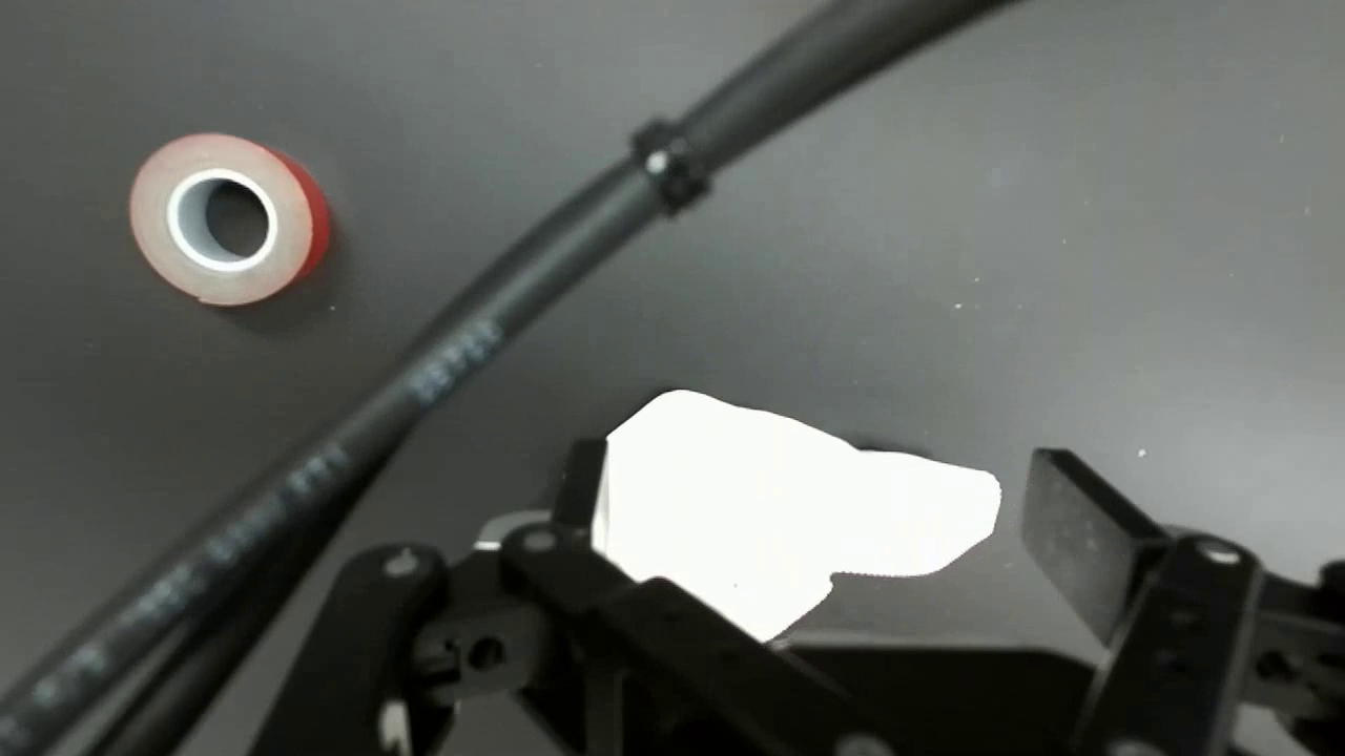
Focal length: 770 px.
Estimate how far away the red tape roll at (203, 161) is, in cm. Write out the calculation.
Physical size ≈ 5.3 cm
Edges: (186, 292), (267, 149)
Size in pixels = √((267 − 186)² + (292 − 149)²) = 164 px
Distance = focal length × physical size / size in pixels = 770 × 5.3 / 164 = 24.9 cm
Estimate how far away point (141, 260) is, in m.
0.26
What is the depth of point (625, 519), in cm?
31.8
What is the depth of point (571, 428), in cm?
30.6
